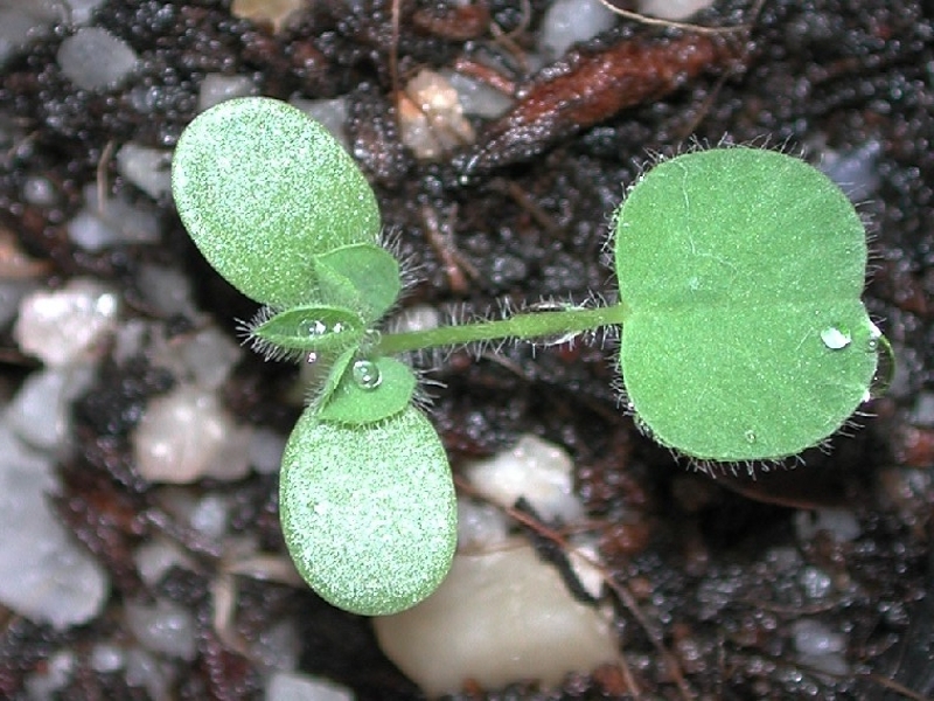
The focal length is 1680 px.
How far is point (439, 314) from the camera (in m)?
0.060
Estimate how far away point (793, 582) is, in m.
0.058
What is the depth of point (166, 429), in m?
0.059
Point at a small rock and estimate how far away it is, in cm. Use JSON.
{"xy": [189, 438], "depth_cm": 5.9}
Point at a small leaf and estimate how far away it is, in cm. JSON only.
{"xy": [741, 305], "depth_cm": 5.0}
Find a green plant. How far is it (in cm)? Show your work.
Location: (681, 314)
Edges: (255, 338), (868, 320)
Apparent size = sqrt((868 - 255)^2 + (338 - 320)^2) = 613 px
Real size: about 1.9 cm
Depth = focal length * real size / apparent size = 1680 * 1.9 / 613 = 5.2 cm
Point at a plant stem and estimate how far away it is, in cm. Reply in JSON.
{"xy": [504, 328], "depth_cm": 5.3}
